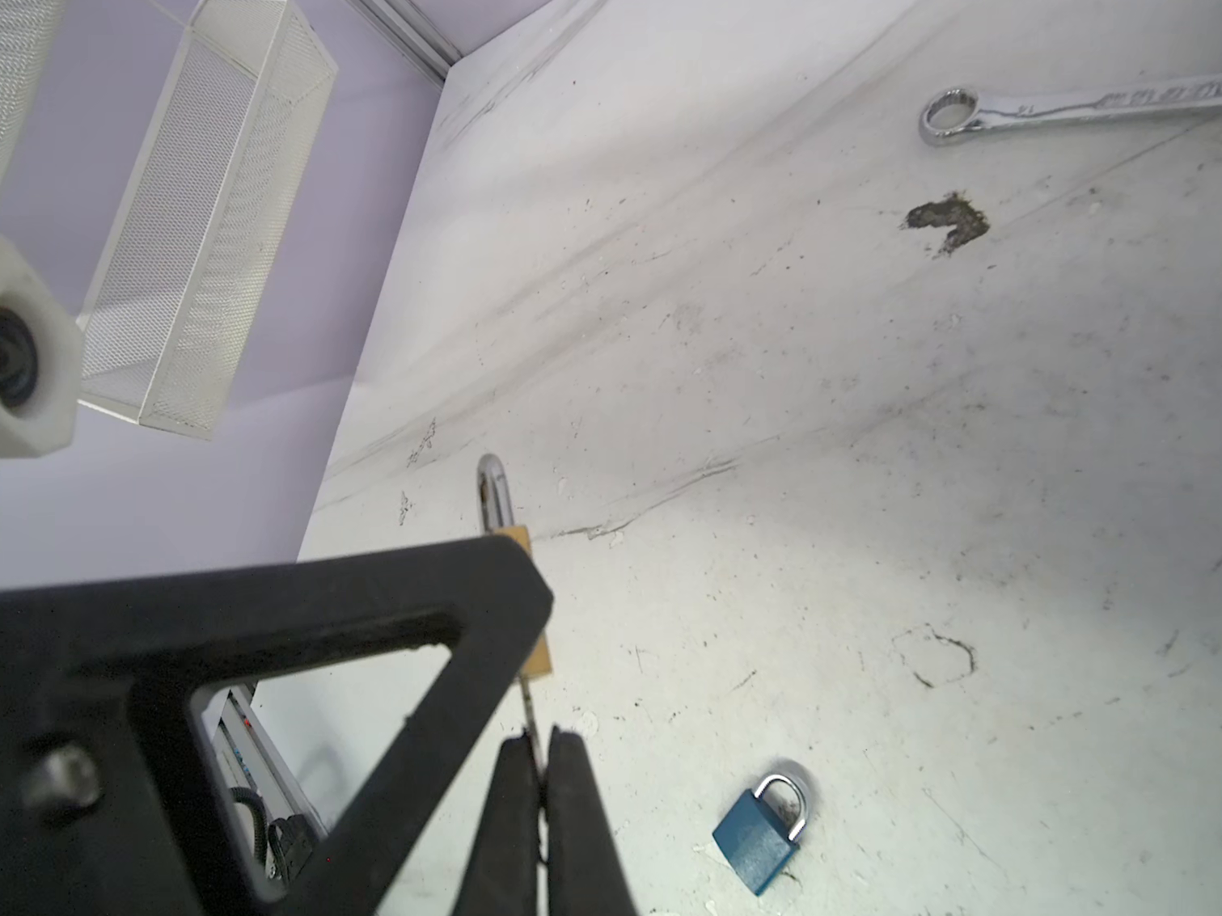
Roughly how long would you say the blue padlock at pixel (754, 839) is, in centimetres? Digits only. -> 4.1
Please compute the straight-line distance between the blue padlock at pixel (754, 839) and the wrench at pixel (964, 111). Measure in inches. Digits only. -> 11.8
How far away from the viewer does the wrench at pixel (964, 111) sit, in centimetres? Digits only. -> 23.8
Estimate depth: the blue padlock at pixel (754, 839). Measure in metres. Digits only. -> 0.214
